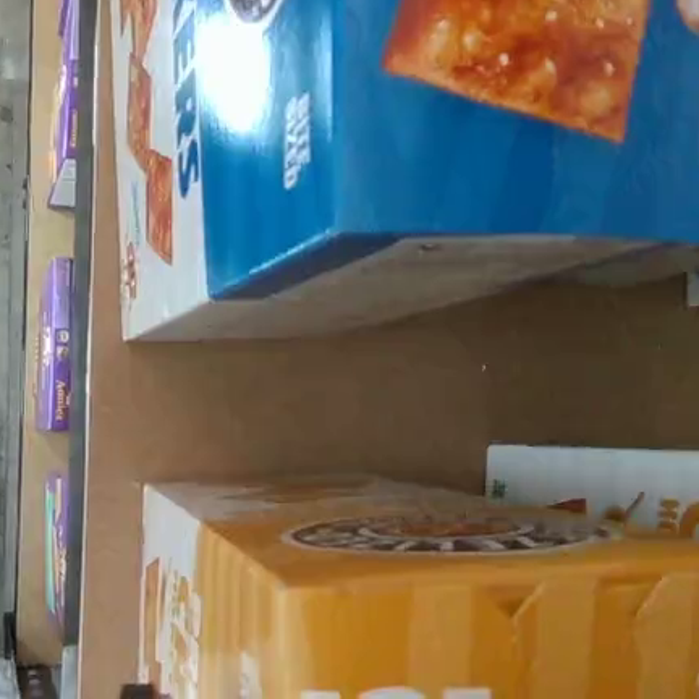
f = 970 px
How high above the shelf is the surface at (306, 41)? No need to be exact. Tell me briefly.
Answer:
The surface at (306, 41) is 20 cm above the shelf.
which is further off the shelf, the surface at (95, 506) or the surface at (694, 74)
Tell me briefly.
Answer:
The one that's higher is the surface at (694, 74).
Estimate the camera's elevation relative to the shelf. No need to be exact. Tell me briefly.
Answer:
The camera is 33 cm above the shelf.
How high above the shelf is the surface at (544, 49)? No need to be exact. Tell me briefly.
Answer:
Relative to the shelf, the height of the surface at (544, 49) is 22 cm.
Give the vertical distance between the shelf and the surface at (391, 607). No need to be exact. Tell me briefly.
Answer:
Measured up from the shelf, the surface at (391, 607) is at 21 cm.
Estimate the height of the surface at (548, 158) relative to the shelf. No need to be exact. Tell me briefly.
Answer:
Relative to the shelf, the height of the surface at (548, 158) is 22 cm.
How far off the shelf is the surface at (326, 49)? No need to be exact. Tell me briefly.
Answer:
Measured up from the shelf, the surface at (326, 49) is at 21 cm.
